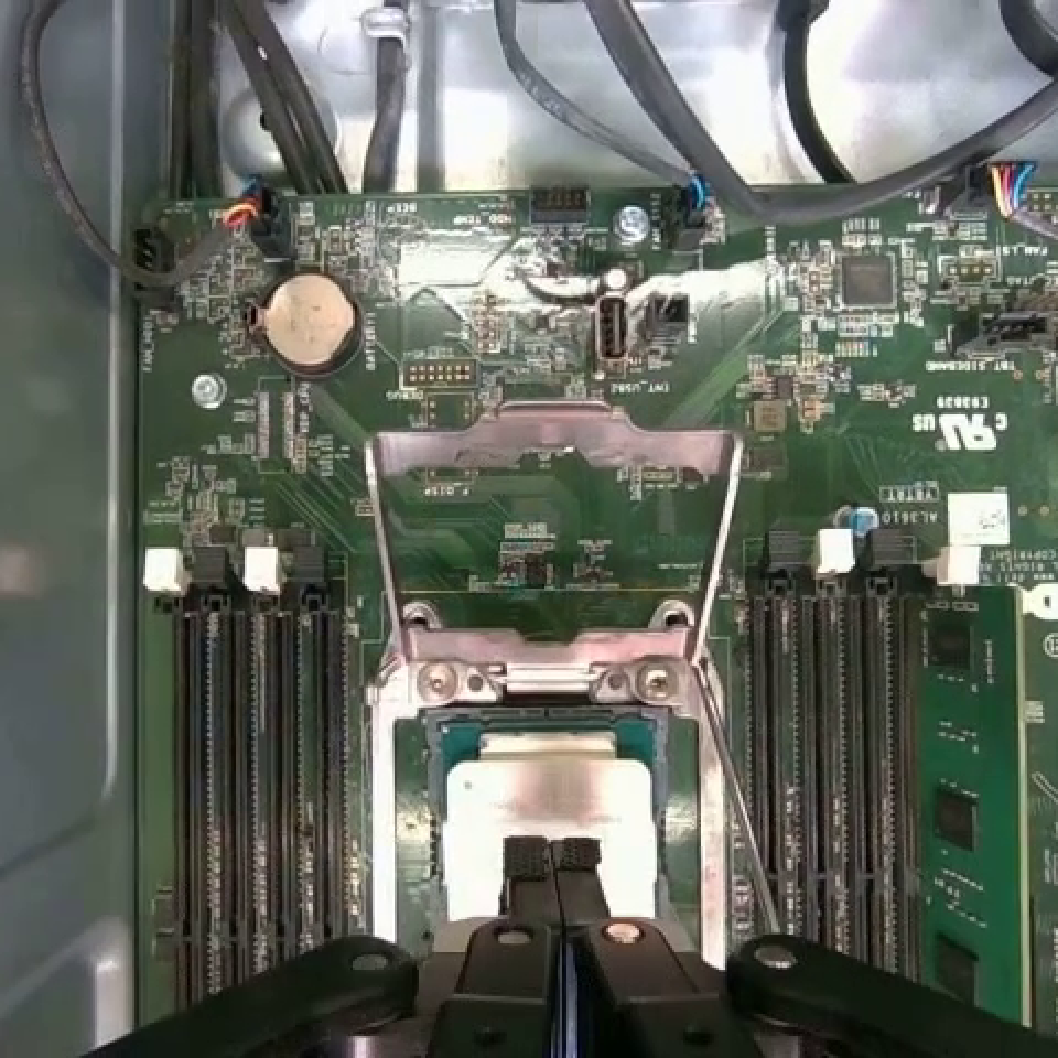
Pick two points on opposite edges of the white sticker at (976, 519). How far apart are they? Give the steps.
True size ≈ 1.3 cm
Edges: (948, 519), (1008, 519)
Apparent size = 1008 − 948 = 60 px
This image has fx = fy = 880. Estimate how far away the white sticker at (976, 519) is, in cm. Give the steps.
Depth = focal length × true size ÷ apparent size = 880 × 1.3 ÷ 60 = 19.1 cm
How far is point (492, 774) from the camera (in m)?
0.181
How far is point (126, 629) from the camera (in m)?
0.189
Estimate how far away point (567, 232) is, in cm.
19.4
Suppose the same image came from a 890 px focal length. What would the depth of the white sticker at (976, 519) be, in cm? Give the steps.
Depth = focal length × true size ÷ apparent size = 890 × 1.3 ÷ 60 = 19.3 cm
